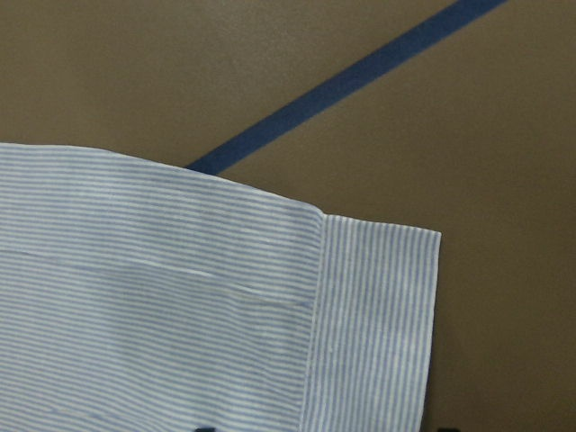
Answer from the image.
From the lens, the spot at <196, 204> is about 0.174 m away.
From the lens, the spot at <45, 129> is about 0.190 m away.
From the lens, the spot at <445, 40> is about 0.158 m away.
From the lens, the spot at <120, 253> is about 0.180 m away.
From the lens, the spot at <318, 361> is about 0.160 m away.
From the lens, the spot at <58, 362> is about 0.184 m away.
